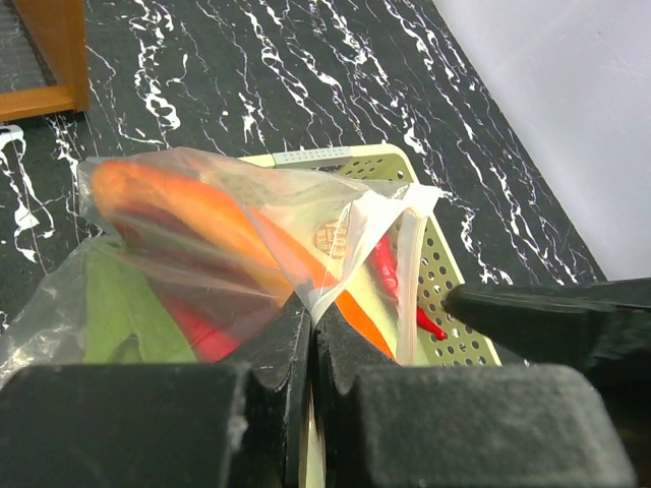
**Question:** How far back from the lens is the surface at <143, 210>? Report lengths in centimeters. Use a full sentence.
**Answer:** In this image, the depth of the surface at <143, 210> is roughly 25.5 cm.

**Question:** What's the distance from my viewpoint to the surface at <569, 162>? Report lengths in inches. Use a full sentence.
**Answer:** The camera is separated from the surface at <569, 162> by 26.1 in.

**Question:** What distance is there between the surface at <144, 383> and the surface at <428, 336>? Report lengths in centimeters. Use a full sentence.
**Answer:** A straight line from the surface at <144, 383> to the surface at <428, 336> would be 40.0 cm long.

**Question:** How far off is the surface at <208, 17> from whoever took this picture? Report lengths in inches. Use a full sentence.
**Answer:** The distance from the camera to the surface at <208, 17> is 18.0 in.

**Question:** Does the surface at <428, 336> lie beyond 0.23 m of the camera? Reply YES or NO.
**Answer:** YES

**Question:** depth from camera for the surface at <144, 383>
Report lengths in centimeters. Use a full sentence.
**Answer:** The camera is separated from the surface at <144, 383> by 3.2 cm.

